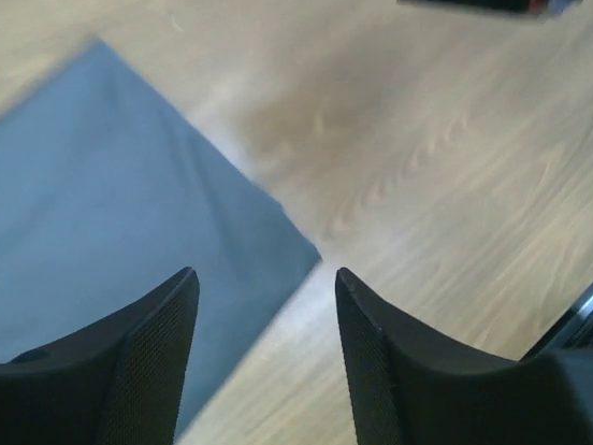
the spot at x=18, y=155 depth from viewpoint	26cm
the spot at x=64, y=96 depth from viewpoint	27cm
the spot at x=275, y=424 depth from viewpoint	29cm
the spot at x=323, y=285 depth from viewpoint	32cm
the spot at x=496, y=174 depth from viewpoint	38cm
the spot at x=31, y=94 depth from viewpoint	27cm
